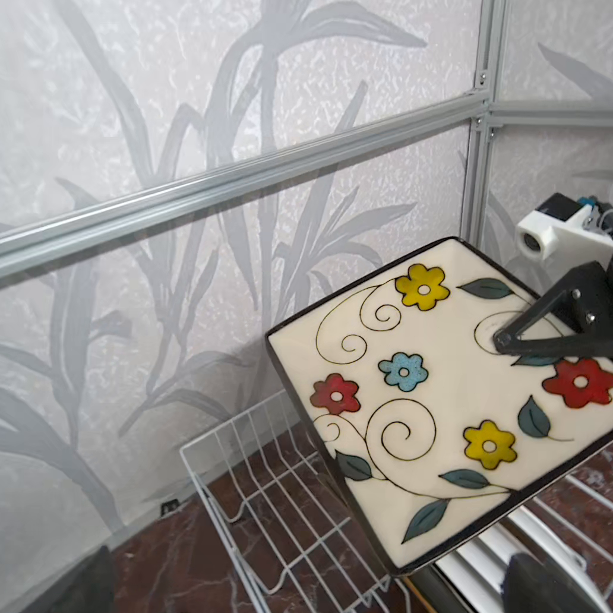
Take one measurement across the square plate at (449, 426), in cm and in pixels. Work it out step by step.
Real size ~ 22.0 cm
Opposite edges: (391, 263), (529, 497)
Size in pixels = sqrt((529 - 391)**2 + (497 - 263)**2) = 272 px
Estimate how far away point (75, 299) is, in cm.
44.9
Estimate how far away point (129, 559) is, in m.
0.537
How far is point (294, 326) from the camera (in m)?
0.374
